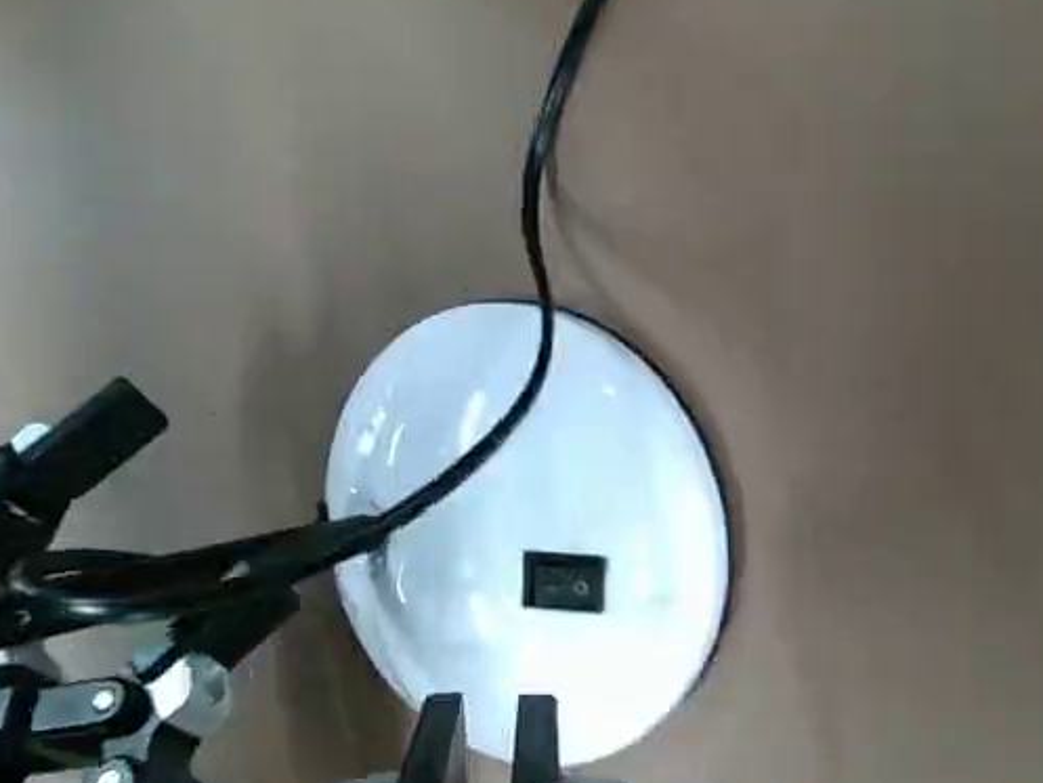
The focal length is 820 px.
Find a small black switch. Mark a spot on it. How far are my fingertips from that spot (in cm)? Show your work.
Where the fingertips would meet: at (493, 731), depth ≈ 15.6 cm
Small black switch: at (563, 582), depth ≈ 22.4 cm
Ahead = object depth − fingertip depth = 22.4 − 15.6 = 6.8 cm
Right of the fingertips ≈ 1.6 cm
Down from the fingertips ≈ -1.7 cm
Total distance = √(ahead² + right² + down²) = √(6.8² + 1.6² + (-1.7)²) = 7.2 cm
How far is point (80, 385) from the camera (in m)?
0.360
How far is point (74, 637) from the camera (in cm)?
38.4
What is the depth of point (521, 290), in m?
0.234
